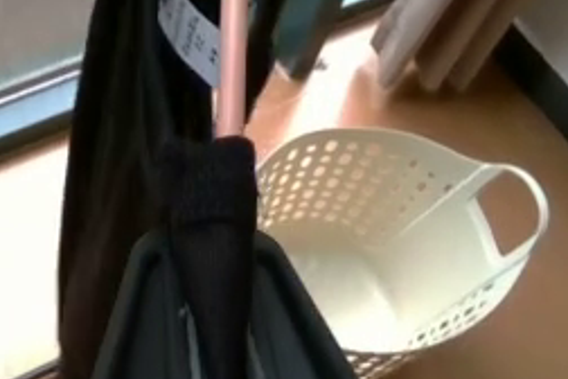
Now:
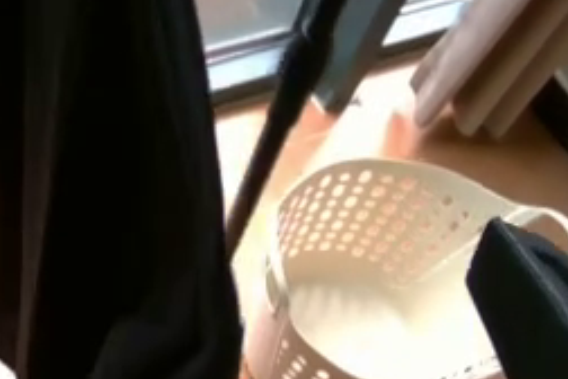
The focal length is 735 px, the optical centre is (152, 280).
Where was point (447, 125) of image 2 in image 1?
[411, 82]
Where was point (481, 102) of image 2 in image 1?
[442, 57]
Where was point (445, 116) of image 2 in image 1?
[408, 73]
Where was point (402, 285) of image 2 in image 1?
[376, 246]
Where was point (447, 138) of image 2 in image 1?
[412, 95]
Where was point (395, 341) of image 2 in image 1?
[374, 302]
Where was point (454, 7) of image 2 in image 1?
out of view
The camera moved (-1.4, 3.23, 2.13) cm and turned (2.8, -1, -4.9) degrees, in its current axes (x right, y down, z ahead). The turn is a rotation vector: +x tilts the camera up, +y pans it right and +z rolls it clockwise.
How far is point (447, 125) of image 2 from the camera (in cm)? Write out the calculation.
Match in image 1: (411, 82)
Lens distortion: small
Corrected for the turn = (411, 82) rotated by (-2.8, 1, 4.9) degrees = (437, 142)
Shift in y = 142 - 125 = 17 px
Pixels from centre = 142 - 280 = -138 px
Depth = (focal length * move down - pixels from centre * move ahead) / shift = (735 * 3.23 - (-138) * 2.13) / 17 = (2374.05 - (-293.94)) / 17 = 2667.99 / 17 = 156.9 cm
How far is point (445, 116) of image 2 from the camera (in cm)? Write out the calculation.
Match in image 1: (408, 73)
Lens distortion: small
Corrected for the turn = (408, 73) rotated by (-2.8, 1, 4.9) degrees = (435, 133)
Shift in y = 133 - 116 = 17 px
Pixels from centre = 133 - 280 = -147 px
Depth = (focal length * move down - pixels from centre * move ahead) / shift = (735 * 3.23 - (-147) * 2.13) / 17 = (2374.05 - (-313.11)) / 17 = 2687.16 / 17 = 158.1 cm
